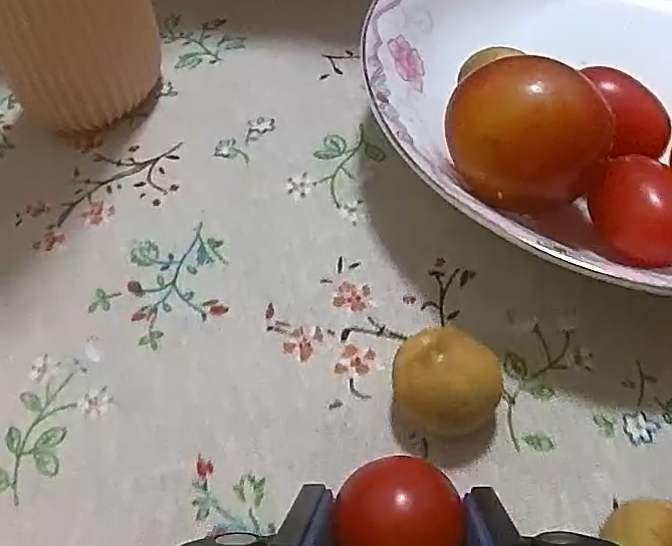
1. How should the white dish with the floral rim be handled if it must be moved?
Keep it level and move it slowly so that its contents do not roll out.
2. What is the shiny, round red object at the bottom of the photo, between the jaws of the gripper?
A red tomato
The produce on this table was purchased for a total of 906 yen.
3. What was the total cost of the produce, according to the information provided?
906 yen
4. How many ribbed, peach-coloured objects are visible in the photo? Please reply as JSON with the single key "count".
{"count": 1}
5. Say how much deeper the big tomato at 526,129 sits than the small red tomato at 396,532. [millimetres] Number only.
37
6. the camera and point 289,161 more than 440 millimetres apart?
No
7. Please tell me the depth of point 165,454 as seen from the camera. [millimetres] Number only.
187
